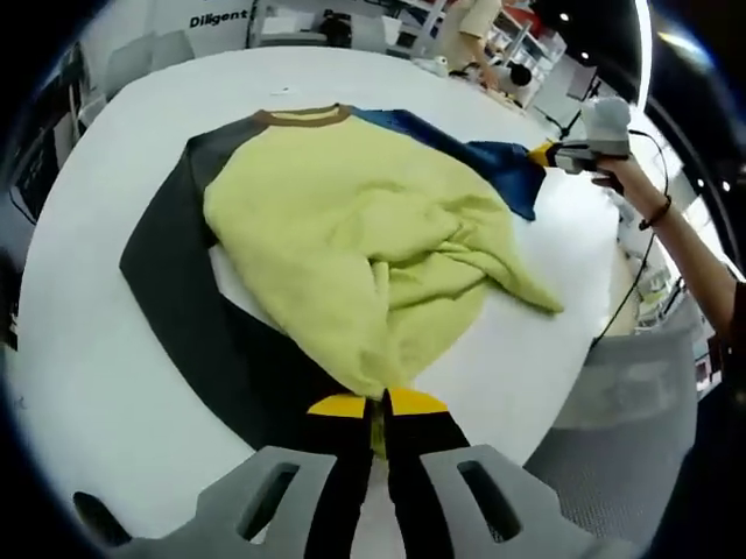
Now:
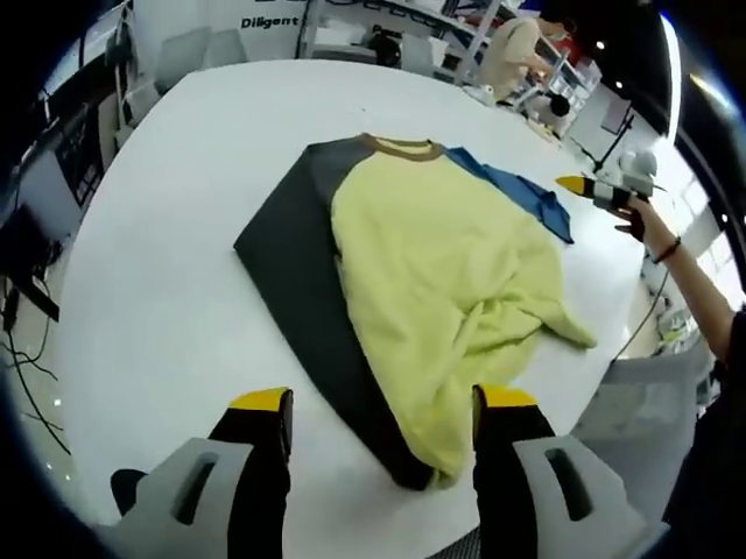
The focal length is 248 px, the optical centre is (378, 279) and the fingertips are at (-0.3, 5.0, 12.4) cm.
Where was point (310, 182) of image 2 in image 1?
[187, 175]
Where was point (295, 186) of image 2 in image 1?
[172, 185]
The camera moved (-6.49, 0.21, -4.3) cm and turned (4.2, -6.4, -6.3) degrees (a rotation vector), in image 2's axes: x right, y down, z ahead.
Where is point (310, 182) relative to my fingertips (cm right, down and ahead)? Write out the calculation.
Match in image 1: (187, 175)
Lens distortion: too large to triangulate
Estimated depth: about 23.8 cm
Right of the camera: about -7.1 cm
Down from the camera: about -10.1 cm
Offset = (right, down, depth) - fingertips = (-7.1, -10.1, 23.8) - (-0.3, 5.0, 12.4) = (-6.8, -15.1, 11.4) cm
If I closed now, would that point be between the fingertips? no
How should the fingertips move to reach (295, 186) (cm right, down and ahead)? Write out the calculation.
Match in image 1: (172, 185)
Lens distortion: too large to triangulate
Estimated depth: about 22.9 cm
Right of the camera: about -8.4 cm
Down from the camera: about -9.4 cm
Offset = (right, down, depth) - fingertips = (-8.4, -9.4, 22.9) - (-0.3, 5.0, 12.4) = (-8.1, -14.4, 10.5) cm
If I closed now, would that point be between the fingertips? no
